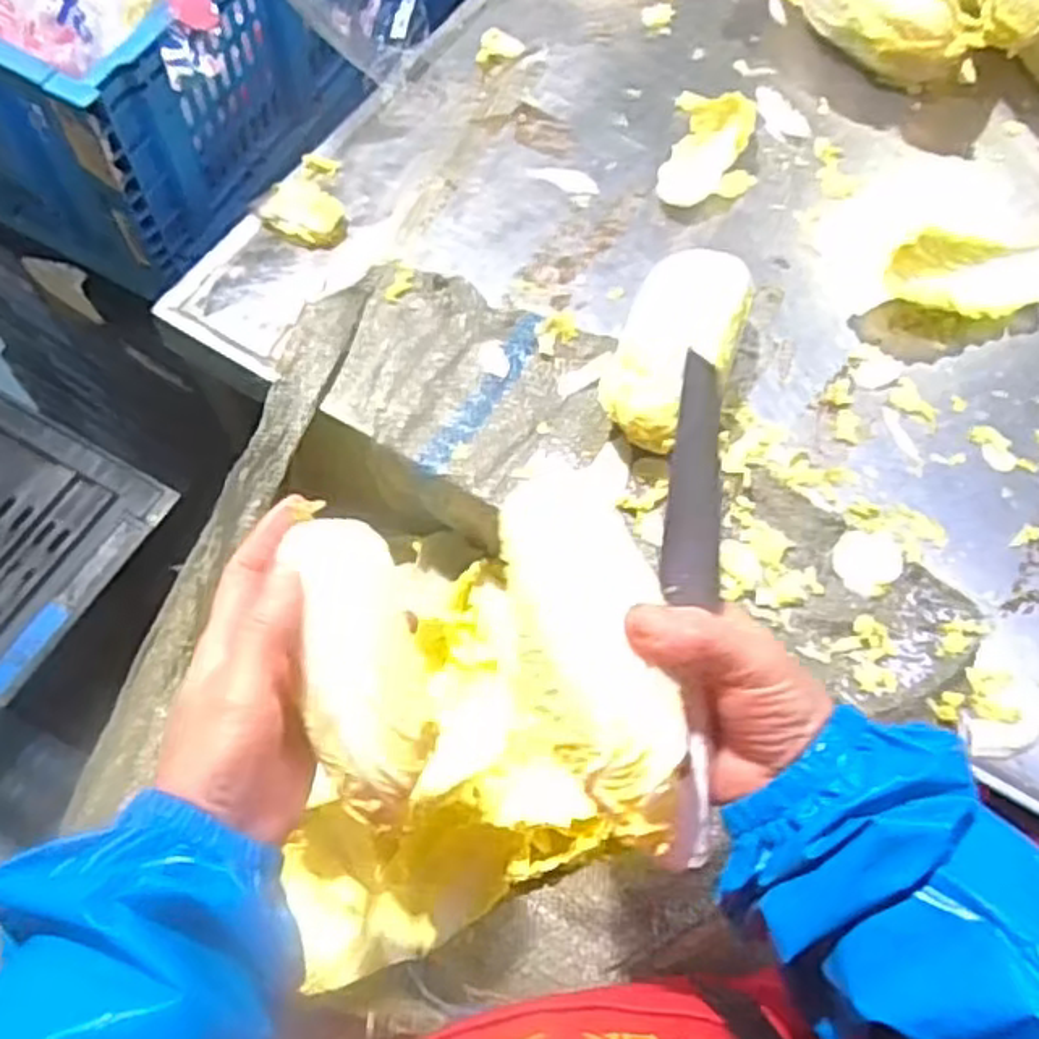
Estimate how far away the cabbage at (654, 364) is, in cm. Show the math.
Opposite edges: (723, 251), (637, 448)
Real size parallel to the image plane: about 14.2 cm
Apparent size = sqrt((723 - 637)^2 + (448 - 251)^2) = 215 px
Focal length: about 940 px
Distance from the camera = focal length * real size / apparent size = 940 * 14.2 / 215 = 62.1 cm
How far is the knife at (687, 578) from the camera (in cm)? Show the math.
Opposite edges: (690, 348), (690, 870)
Real size parallel to the image plane: about 20.9 cm
Apparent size = 870 - 348 = 522 px
Distance from the camera = focal length * real size / apparent size = 940 * 20.9 / 522 = 37.6 cm
